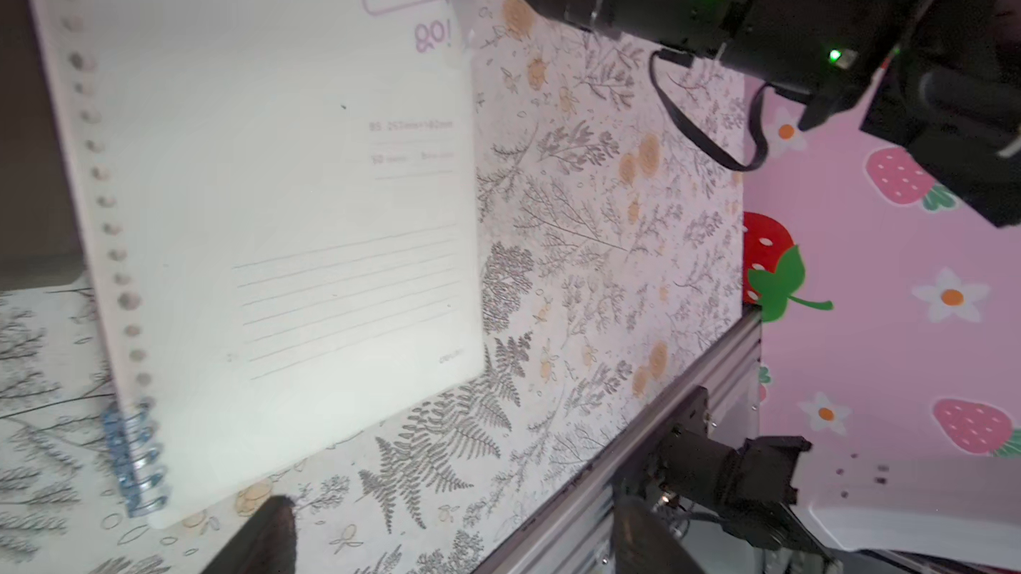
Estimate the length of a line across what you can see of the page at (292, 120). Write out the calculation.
Physical span: about 19.8 cm
Endpoints: (70, 168), (469, 83)
Span in the image = sqrt((469 - 70)^2 + (168 - 83)^2) = 408 px
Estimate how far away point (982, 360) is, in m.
0.53
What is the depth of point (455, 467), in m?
0.32
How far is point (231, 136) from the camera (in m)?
0.21
